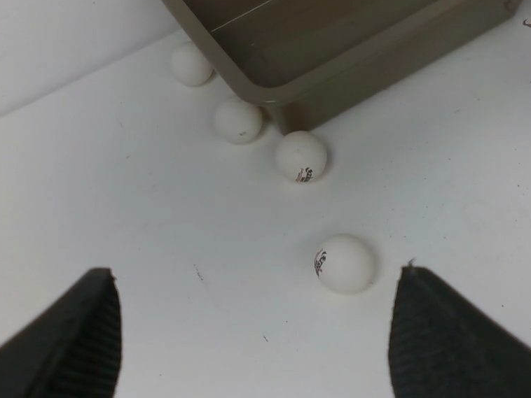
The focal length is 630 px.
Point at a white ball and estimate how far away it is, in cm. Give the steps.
Location: (345, 257)
Endpoints: (314, 264), (375, 264)
Span in the image = 375 − 314 = 61 px
Physical span ≈ 4.1 cm
Distance from the camera = focal length × physical span / span in the image = 630 × 4.1 / 61 = 42.3 cm
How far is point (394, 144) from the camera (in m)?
0.512
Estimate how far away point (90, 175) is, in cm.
55.3
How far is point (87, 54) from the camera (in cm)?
63.0
